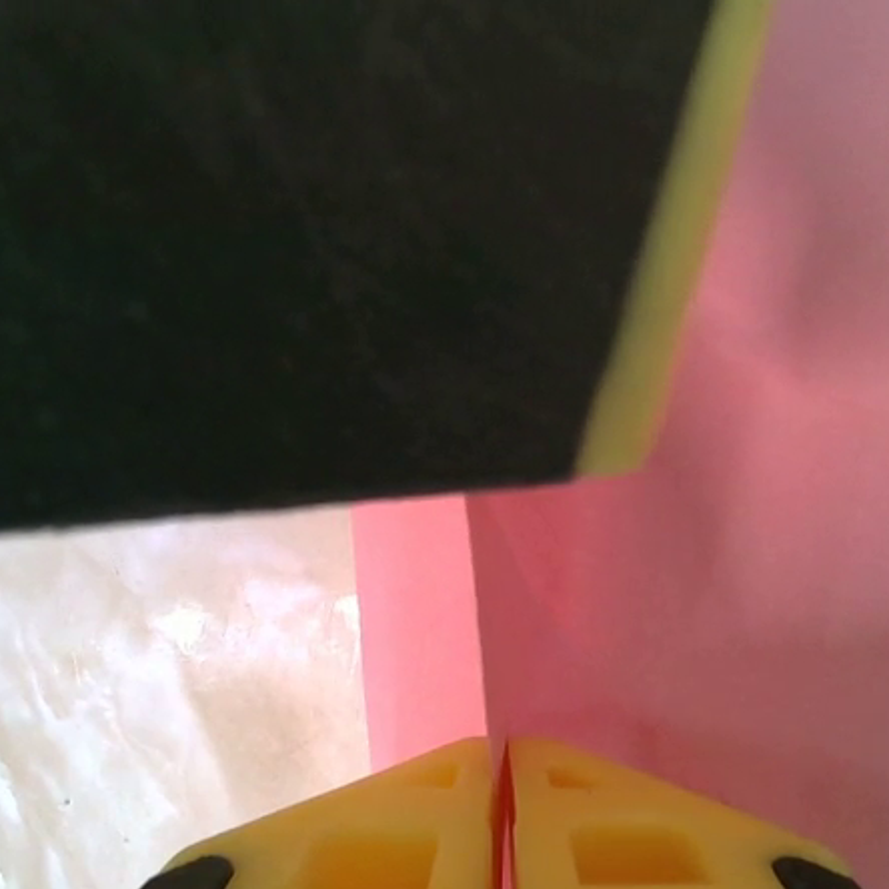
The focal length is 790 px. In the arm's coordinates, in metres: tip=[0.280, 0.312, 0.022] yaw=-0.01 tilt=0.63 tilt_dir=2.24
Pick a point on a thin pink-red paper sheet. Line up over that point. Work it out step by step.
Thin pink-red paper sheet: at (849, 617)
Spot straight below the gripper: (548, 742)
Offset right in the image ≈ 0.038 m
Offset up in the image ≈ 0.019 m
Image right, in the arm's axes = (cos(yaw), sin(yaw)) = (cos(-0.01), sin(-0.01)) = (1.000, -0.010)
Image up, in the arm's axes = (-sin(yaw), cos(yaw)) = (0.010, 1.000)
Move = offset right × image right + offset up × image up = 0.038 × (1.000, -0.010) + 0.019 × (0.010, 1.000) = (0.038, 0.019) m
Target = tip + move = (0.280, 0.312) + (0.038, 0.019) = (0.318, 0.331) m
Length of the move = √(0.038² + 0.019²) = 0.042 m
Already lined up (within 0.02 m)? 0.042 ≥ 0.02, so no
